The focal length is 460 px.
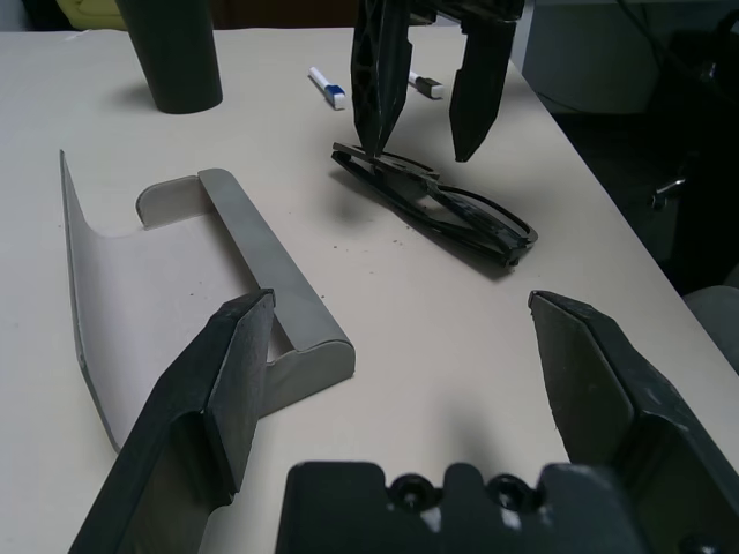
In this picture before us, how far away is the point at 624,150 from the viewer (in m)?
2.105

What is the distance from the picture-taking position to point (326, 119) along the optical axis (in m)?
0.409

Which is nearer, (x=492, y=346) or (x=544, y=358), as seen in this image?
(x=544, y=358)

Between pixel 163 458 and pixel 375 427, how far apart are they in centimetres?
10.5

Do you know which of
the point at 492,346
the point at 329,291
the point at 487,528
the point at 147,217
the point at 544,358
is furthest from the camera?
the point at 147,217

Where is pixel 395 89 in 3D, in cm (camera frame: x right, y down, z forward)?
(1.3, -9.6, 23.0)

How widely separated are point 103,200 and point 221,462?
282 mm

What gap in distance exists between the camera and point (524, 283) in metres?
0.227

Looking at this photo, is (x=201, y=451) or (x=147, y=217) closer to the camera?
(x=201, y=451)

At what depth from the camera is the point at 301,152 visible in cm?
35.4

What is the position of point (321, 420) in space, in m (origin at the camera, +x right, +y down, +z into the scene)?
(-0.018, 0.053, 0.169)

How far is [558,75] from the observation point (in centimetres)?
213.2

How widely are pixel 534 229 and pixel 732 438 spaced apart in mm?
139

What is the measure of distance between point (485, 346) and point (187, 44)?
0.385 m

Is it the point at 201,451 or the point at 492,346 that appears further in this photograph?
the point at 492,346

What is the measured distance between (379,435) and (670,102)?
251.1cm

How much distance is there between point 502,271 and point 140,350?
17.6cm

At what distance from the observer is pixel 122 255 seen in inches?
9.95

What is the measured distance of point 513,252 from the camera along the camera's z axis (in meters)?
0.224

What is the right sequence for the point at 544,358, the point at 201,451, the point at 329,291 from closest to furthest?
the point at 201,451
the point at 544,358
the point at 329,291

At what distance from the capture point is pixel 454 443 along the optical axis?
0.160 m

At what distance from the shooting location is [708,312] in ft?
1.274

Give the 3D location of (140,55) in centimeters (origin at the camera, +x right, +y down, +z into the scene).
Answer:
(-20.8, -20.2, 41.0)
